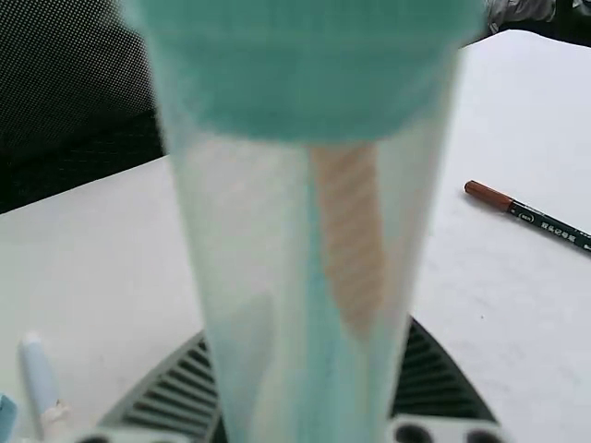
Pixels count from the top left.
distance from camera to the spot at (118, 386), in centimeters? 24.8 cm
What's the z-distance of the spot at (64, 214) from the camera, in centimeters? 39.4 cm
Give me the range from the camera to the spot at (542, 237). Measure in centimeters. 30.2 cm
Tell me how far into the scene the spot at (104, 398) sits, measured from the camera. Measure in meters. 0.243 m
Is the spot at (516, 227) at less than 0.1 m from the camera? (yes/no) no
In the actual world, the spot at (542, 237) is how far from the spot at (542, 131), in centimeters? 16.1 cm
